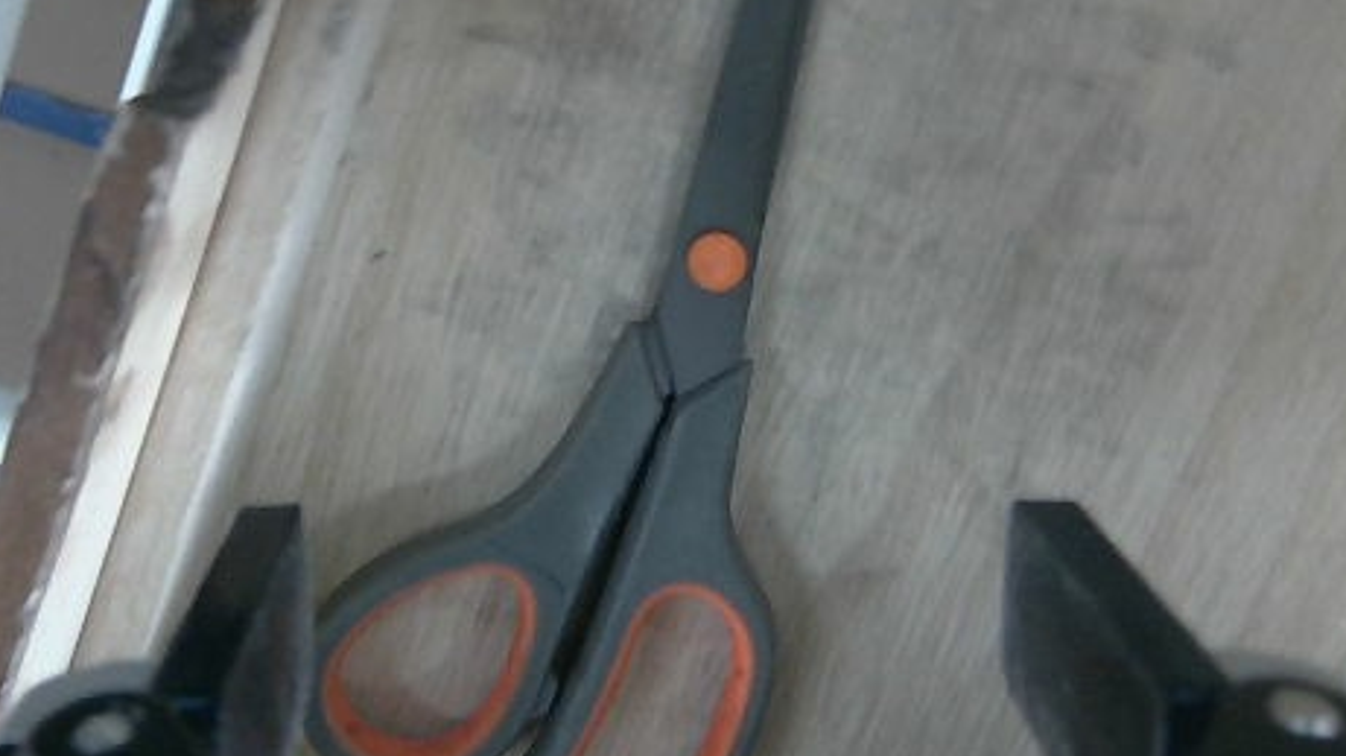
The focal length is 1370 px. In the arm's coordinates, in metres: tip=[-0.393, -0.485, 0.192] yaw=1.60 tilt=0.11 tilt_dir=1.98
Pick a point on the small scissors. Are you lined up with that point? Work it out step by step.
Small scissors: at (617, 529)
Where the gripper would land: (592, 359)
Error right in the image ~ 0.004 m
Error up in the image ~ -0.028 m
Image right, in the arm's axes = (cos(yaw), sin(yaw)) = (cos(1.60), sin(1.60)) = (-0.029, 1.000)
Image up, in the arm's axes = (-sin(yaw), cos(yaw)) = (-1.000, -0.029)
Move = error right * image right + error up * image up = 0.004 * (-0.029, 1.000) + (-0.028) * (-1.000, -0.029) = (0.028, 0.005) m
Goal = tip + move = (-0.393, -0.485) + (0.028, 0.005) = (-0.365, -0.480) m
Length of the move = sqrt(0.028**2 + 0.005**2) = 0.028 m
Lined up (within 0.02 m)? 0.028 >= 0.02, so no
